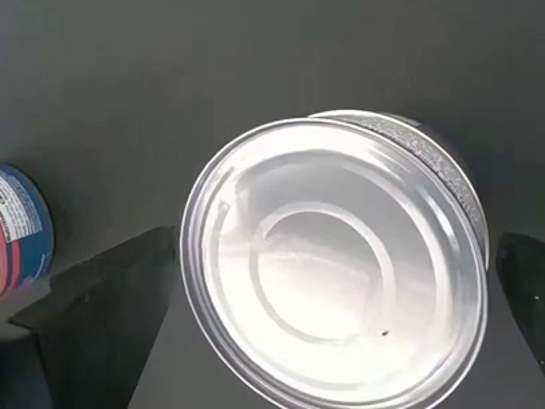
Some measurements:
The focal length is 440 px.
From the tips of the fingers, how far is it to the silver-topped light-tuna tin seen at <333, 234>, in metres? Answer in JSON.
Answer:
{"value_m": 0.003}
